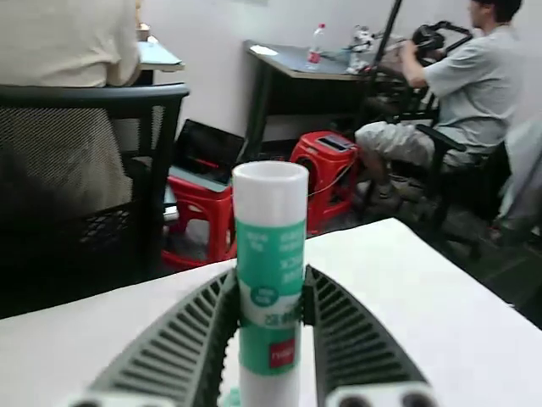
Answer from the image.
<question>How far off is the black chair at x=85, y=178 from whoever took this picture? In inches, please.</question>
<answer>Estimated at 26.9 in.</answer>
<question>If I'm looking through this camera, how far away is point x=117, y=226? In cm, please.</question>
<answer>Roughly 76.9 cm.</answer>
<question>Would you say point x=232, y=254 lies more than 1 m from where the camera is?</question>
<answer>yep</answer>
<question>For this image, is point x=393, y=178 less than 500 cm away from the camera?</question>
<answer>yep</answer>
